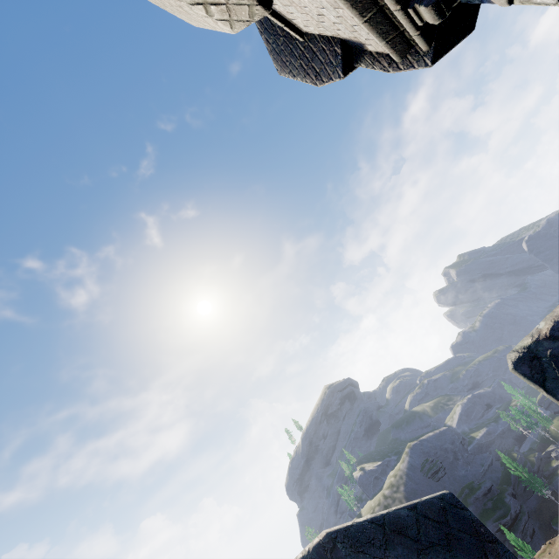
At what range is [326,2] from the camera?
10.3ft

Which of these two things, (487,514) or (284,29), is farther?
(487,514)

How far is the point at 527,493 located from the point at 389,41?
11913 cm

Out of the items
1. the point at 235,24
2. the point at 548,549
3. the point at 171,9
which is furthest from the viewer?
the point at 548,549

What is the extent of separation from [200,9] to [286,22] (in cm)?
155

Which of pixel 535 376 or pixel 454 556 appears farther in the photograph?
pixel 454 556

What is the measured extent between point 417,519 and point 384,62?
5.35m

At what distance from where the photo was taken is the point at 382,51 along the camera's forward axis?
3939 millimetres

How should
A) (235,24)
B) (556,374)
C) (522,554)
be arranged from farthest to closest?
(522,554) → (235,24) → (556,374)

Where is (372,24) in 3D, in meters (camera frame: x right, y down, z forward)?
(1.06, -2.91, 3.18)

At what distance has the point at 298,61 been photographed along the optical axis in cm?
499

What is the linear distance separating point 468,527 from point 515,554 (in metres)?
106

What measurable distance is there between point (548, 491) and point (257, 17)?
372ft

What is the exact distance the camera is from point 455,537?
6.82ft

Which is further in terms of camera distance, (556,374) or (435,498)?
(435,498)

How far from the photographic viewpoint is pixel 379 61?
411 cm

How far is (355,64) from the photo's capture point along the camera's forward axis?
4438 millimetres

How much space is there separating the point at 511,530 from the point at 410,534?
107 meters

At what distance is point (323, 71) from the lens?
15.4 ft

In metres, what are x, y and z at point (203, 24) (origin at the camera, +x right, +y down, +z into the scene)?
(-1.05, -3.55, 3.88)

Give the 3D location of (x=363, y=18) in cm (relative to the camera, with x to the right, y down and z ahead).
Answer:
(93, -289, 310)

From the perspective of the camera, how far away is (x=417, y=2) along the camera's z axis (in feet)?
9.23

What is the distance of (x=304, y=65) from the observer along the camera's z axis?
494 cm
